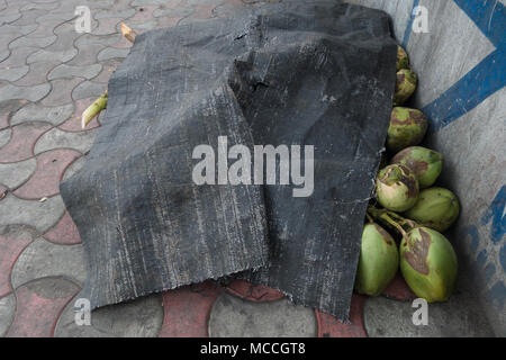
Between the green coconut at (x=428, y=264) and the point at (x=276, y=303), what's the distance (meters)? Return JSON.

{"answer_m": 0.44}

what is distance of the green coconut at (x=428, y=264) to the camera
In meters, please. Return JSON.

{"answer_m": 1.22}

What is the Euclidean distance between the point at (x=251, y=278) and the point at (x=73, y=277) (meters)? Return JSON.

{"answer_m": 0.55}

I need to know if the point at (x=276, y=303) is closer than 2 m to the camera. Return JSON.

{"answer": true}

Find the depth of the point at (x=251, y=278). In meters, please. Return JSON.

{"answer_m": 1.33}

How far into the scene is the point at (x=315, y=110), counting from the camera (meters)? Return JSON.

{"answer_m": 1.51}

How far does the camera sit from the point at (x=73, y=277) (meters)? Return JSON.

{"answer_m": 1.39}

